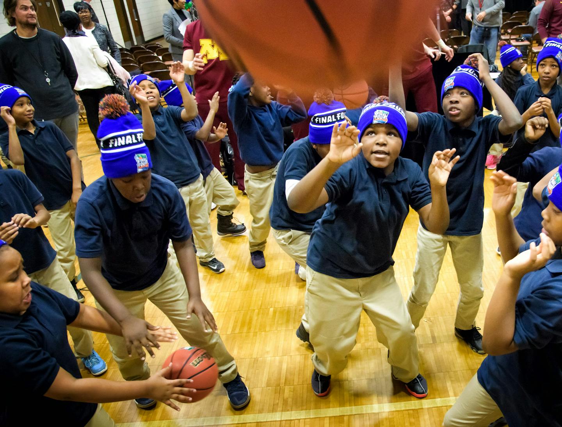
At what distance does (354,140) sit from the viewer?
1481mm

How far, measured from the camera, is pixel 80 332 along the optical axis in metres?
2.48

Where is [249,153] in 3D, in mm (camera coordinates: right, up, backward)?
(-222, 432, -3246)

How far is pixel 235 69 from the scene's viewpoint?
2.02 feet

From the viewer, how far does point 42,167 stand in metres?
2.87

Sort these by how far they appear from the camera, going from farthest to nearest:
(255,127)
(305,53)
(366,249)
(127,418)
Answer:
(255,127) → (127,418) → (366,249) → (305,53)

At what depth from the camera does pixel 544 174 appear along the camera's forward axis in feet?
6.73

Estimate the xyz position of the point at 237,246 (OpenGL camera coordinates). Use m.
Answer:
(-0.37, -0.28, -3.86)

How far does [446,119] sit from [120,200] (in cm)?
158

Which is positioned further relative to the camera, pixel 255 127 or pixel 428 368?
pixel 255 127

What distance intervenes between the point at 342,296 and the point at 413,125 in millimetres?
903

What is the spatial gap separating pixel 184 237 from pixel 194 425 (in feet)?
3.08

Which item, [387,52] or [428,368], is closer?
[387,52]

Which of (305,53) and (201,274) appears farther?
(201,274)

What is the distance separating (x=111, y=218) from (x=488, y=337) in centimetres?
146

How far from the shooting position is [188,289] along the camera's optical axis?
79.2 inches

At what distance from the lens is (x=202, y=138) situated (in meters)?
3.18

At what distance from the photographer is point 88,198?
184 cm

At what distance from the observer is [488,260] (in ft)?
10.4

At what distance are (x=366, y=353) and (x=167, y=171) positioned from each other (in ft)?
5.60

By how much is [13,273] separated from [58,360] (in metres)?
0.34

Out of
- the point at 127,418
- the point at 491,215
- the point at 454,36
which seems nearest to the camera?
the point at 454,36

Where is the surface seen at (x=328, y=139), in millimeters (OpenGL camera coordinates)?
(226, 353, -2174)
